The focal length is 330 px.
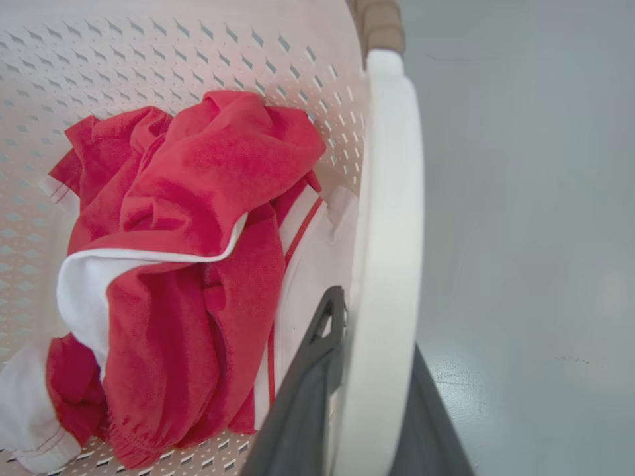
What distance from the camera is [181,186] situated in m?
0.134

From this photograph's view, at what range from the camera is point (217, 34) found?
14.2 centimetres

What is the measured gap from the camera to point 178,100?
7.51 inches

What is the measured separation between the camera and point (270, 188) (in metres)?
0.141

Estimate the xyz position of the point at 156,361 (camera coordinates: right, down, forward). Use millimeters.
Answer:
(-68, 53, 144)

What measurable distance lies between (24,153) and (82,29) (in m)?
0.100

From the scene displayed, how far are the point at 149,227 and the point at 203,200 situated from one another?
1.03 inches

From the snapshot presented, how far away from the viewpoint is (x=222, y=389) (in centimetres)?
16.3

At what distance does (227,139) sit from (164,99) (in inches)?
3.47

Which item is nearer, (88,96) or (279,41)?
(279,41)

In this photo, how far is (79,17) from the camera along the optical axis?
0.532 ft

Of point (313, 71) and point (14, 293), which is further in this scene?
point (14, 293)

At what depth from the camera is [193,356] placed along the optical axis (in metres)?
0.155

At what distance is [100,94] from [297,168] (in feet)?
0.464

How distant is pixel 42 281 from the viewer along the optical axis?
0.239 metres

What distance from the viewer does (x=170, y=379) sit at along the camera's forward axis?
15.1 cm

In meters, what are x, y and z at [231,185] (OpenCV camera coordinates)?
(-0.034, -0.021, 0.134)

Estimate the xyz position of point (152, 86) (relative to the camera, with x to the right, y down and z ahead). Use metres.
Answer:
(-0.090, -0.083, 0.186)

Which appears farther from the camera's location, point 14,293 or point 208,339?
point 14,293

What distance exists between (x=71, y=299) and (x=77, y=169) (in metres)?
0.134

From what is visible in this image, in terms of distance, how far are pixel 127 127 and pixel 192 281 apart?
12.3 cm
